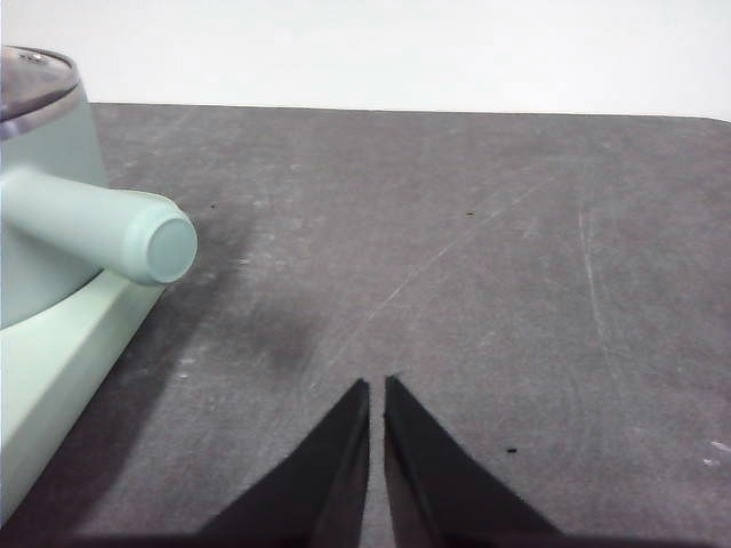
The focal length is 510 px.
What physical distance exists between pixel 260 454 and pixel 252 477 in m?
0.01

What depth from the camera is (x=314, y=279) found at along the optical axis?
36.4 cm

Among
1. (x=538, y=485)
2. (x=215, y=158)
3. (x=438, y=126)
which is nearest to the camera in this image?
(x=538, y=485)

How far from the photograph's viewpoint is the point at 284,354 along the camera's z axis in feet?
0.98

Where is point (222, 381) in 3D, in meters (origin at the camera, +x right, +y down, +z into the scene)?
(-0.083, 0.060, 0.282)

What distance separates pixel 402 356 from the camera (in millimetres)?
300

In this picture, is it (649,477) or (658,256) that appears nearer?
(649,477)

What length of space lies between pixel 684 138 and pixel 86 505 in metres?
0.68

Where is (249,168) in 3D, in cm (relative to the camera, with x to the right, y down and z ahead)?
(-12.7, -10.6, 52.2)

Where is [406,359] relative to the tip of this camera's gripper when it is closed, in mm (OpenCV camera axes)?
(17, 20, 175)

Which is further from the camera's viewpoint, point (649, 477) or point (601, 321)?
point (601, 321)

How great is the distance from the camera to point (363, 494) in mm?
108

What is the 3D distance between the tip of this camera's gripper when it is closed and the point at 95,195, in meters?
0.14

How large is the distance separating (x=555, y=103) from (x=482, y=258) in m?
0.38

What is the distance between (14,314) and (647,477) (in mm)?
296

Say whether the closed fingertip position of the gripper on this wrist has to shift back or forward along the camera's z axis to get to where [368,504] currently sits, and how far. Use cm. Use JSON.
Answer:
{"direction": "forward", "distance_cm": 10.1}

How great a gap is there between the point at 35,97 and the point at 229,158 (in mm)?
328

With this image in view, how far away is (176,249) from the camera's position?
0.628 feet

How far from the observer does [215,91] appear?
68.3 centimetres

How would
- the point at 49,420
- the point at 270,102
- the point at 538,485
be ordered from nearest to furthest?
the point at 49,420 < the point at 538,485 < the point at 270,102

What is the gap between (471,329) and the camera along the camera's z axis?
0.32m

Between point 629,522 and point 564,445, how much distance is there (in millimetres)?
42

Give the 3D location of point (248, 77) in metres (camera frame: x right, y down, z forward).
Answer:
(-0.164, -0.254, 0.670)

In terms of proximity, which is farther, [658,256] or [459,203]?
[459,203]

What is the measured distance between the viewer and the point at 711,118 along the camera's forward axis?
0.67m

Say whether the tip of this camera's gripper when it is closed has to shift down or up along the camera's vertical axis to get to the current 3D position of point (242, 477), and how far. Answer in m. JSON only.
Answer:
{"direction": "down", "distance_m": 0.063}

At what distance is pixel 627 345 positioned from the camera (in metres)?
0.31
